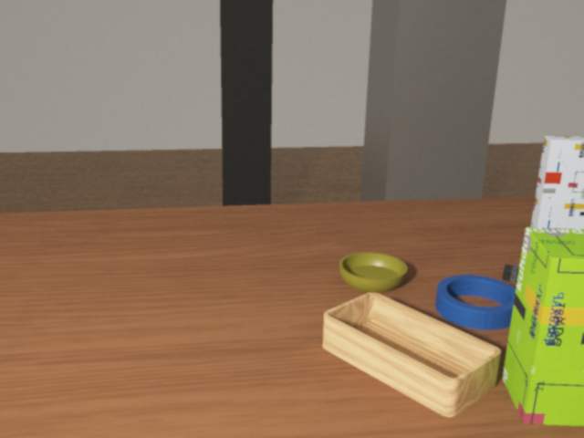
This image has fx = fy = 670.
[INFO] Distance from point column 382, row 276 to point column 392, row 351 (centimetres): 25
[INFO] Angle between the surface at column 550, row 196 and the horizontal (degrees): 90
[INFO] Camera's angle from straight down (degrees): 70
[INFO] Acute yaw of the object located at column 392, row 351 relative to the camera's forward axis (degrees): 43
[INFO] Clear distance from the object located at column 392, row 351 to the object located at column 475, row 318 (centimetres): 7
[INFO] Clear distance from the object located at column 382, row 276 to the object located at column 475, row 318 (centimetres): 5
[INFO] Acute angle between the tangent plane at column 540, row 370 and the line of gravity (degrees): 0
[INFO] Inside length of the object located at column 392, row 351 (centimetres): 16
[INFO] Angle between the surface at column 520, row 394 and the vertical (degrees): 0
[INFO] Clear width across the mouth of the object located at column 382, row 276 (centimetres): 8
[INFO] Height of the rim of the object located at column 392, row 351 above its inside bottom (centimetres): 3
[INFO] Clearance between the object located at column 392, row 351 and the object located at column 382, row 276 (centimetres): 7
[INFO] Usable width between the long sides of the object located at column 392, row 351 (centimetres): 8
